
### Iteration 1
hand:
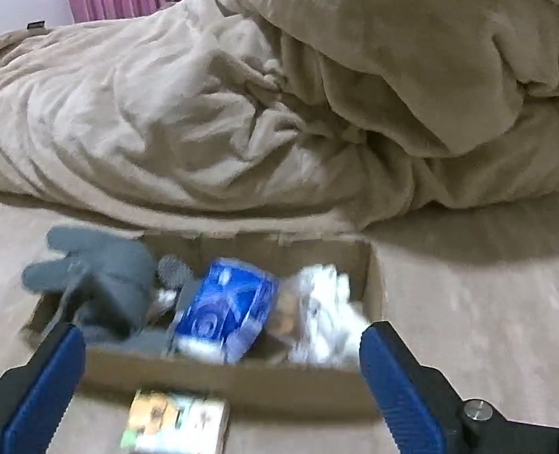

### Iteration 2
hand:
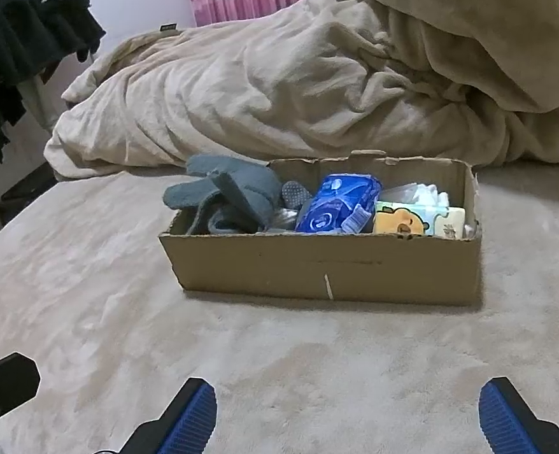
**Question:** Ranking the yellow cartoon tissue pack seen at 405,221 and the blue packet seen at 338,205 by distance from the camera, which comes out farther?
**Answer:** blue packet

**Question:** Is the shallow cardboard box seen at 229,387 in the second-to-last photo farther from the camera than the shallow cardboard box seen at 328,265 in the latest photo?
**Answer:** no

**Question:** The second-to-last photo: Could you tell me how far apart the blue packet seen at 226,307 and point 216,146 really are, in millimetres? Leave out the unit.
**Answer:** 193

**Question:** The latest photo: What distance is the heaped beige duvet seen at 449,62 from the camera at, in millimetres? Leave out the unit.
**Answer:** 389

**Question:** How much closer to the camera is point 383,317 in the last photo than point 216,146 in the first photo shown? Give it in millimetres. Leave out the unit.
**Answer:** 128

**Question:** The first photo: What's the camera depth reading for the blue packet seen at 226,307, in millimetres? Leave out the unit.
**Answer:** 274

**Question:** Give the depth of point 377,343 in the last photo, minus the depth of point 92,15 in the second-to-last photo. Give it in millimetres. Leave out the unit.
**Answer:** -2140

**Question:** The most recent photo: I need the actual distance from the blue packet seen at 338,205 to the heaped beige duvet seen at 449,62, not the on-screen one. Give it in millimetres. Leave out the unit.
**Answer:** 237

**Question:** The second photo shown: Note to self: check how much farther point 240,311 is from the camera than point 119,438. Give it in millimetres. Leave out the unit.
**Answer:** 75

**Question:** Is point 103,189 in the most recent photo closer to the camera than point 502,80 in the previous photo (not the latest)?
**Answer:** no

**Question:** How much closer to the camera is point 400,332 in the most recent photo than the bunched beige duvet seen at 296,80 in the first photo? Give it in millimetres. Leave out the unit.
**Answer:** 150

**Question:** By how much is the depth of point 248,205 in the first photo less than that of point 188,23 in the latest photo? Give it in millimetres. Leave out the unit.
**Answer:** 2338

